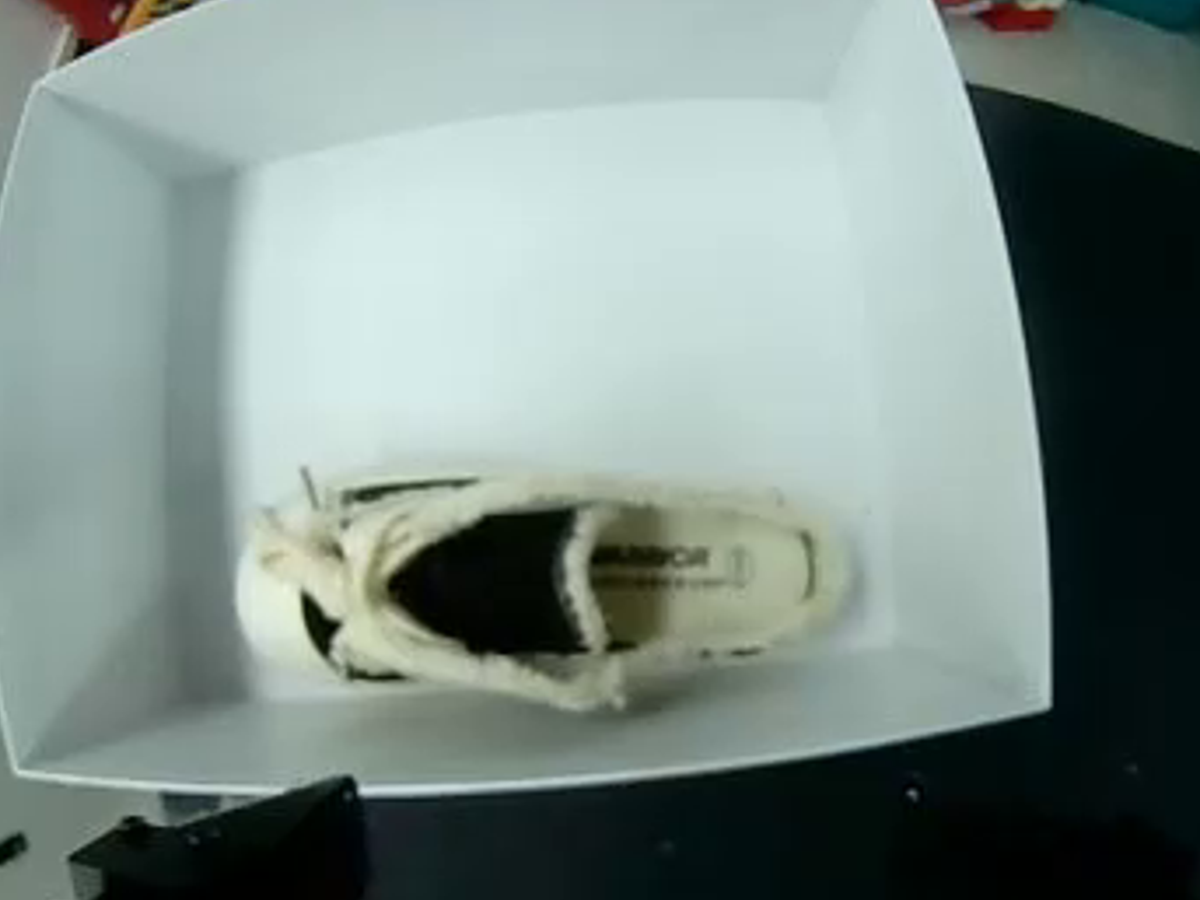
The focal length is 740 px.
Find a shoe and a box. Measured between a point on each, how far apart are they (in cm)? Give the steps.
Shoe: pixel (540, 586), depth ≈ 27.9 cm
Box: pixel (641, 197), depth ≈ 33.9 cm
Offset in the image plane ≈ 19.0 cm
Depth offset = 33.9 − 27.9 = 6.0 cm
Straight-line distance = √(offset in the image plane² + depth offset²) = √(19.0² + 6.0²) = 19.9 cm
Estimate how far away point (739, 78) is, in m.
0.32
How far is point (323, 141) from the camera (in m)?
0.33
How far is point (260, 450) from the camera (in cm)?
34.0
